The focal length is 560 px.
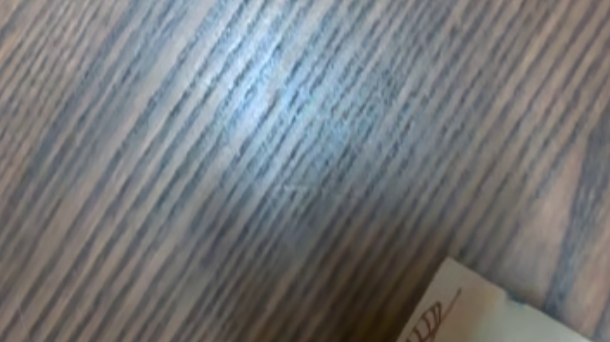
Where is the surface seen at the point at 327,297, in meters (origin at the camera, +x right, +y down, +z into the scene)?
(0.004, 0.024, 0.105)

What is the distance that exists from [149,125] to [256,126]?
0.069 feet

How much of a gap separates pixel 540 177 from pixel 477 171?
0.038 ft

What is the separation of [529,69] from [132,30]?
77 mm

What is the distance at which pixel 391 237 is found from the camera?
0.105 metres

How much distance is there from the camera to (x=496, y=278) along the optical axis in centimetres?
10.4

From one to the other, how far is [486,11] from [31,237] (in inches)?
3.87

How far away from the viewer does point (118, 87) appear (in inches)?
4.35

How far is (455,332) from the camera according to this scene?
104mm

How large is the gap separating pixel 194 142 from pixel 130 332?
0.126 ft

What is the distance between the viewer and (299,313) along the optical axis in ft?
0.345

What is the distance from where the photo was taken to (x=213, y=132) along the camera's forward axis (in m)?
0.109

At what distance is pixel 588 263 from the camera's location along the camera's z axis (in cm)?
10.3

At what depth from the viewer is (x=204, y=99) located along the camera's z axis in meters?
0.109

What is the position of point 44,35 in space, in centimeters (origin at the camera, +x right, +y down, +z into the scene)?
(-5.2, -2.7, 11.2)

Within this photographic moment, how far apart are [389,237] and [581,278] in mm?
36

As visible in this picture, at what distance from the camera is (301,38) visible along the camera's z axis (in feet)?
0.358

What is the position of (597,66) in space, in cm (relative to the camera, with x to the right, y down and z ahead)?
(5.5, -2.0, 10.6)
